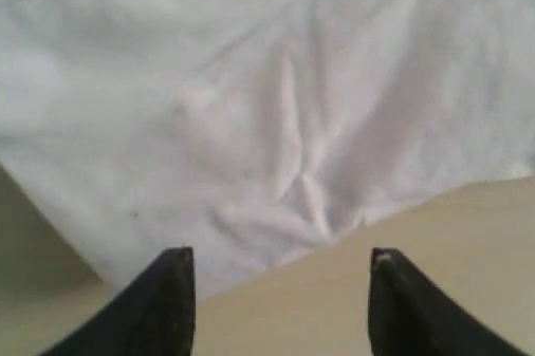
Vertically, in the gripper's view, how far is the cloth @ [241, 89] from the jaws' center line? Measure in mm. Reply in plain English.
You need 33 millimeters up.
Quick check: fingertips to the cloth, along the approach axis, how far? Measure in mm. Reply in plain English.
55 millimeters from the fingertips.
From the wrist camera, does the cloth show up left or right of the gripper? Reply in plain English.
From what I can see, left.
